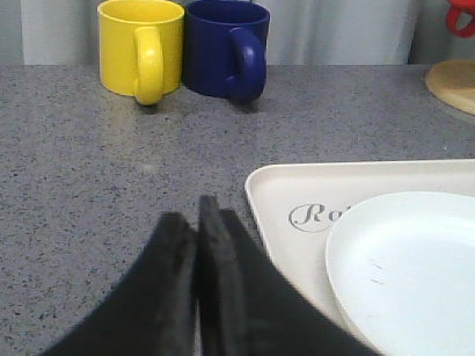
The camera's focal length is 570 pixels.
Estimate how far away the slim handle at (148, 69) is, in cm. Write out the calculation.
True span ≈ 7.4 cm
Opposite edges: (148, 27), (148, 104)
Apparent span = 104 − 27 = 77 px
Depth = focal length × true span / apparent span = 570 × 7.4 / 77 = 54.8 cm
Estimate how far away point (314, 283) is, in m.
0.354
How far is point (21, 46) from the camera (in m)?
0.660
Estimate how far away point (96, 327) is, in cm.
7.5
